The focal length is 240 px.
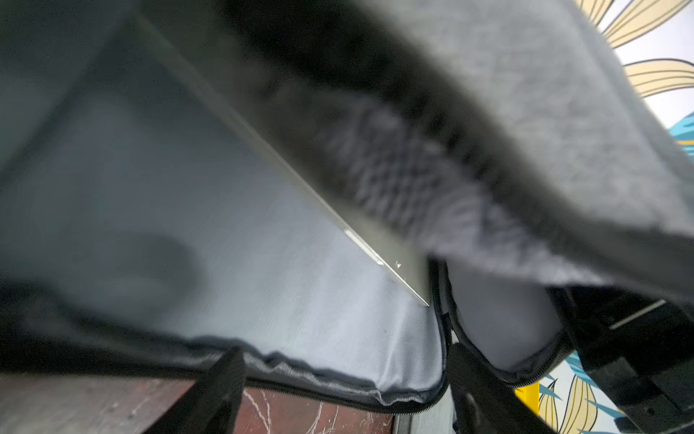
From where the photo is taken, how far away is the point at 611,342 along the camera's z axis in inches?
5.37

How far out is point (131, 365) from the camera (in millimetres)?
112

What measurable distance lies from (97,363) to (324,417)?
19.2 cm

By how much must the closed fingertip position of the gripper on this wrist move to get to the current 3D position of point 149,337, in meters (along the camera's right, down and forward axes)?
(-0.095, 0.004, 0.022)

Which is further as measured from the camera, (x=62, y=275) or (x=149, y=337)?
(x=149, y=337)

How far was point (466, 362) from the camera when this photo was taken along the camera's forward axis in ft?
0.266

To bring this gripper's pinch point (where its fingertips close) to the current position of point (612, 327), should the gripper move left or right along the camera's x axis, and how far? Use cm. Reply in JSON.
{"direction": "right", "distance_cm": 15.2}

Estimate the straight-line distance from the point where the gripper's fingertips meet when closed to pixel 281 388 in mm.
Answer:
124

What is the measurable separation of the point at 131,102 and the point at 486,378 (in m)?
0.169

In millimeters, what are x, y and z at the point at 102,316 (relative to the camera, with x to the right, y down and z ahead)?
(-104, 40, 103)

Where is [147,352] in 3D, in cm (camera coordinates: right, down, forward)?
(-9.6, 6.2, 11.7)

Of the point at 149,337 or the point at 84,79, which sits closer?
the point at 84,79

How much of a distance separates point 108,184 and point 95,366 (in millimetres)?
72

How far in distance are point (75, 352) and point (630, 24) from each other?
23.92 inches

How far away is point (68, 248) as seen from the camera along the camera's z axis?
94mm

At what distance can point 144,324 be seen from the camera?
0.377ft

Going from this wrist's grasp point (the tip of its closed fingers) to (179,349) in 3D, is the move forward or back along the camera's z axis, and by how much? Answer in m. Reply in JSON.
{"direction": "forward", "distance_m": 0.032}

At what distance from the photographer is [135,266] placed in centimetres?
11.1

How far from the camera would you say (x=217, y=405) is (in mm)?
74

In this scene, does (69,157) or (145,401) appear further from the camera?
(145,401)

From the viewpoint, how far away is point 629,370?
0.122 metres

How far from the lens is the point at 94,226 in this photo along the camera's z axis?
99 millimetres

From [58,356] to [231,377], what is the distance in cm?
7.4

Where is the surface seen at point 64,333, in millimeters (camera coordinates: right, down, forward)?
(-110, 43, 95)

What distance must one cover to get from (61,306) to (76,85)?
8.0 cm
